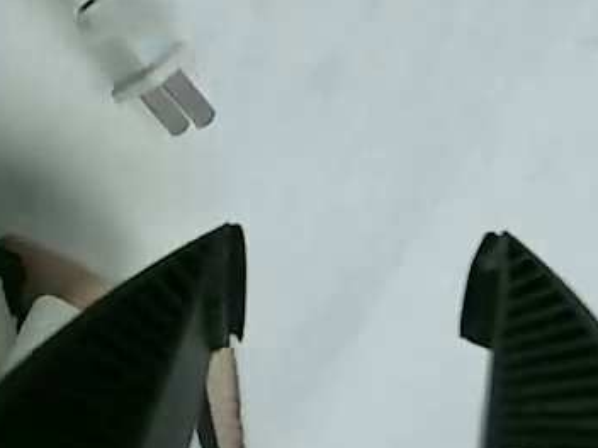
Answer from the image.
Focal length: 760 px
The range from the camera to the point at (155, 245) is 21.9 cm.
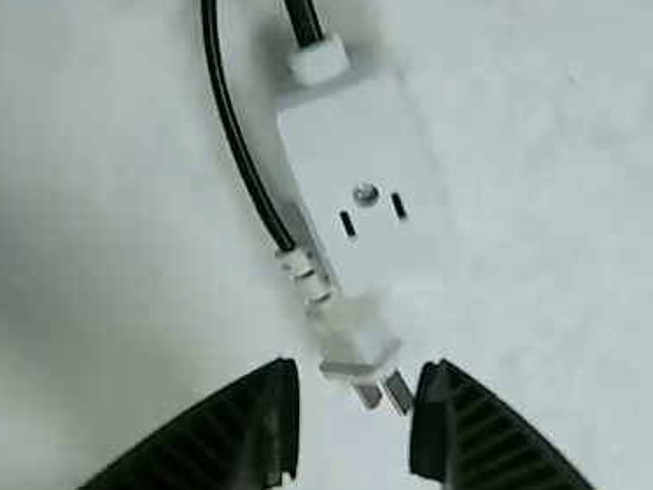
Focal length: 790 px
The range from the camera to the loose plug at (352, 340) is 18.8 cm.
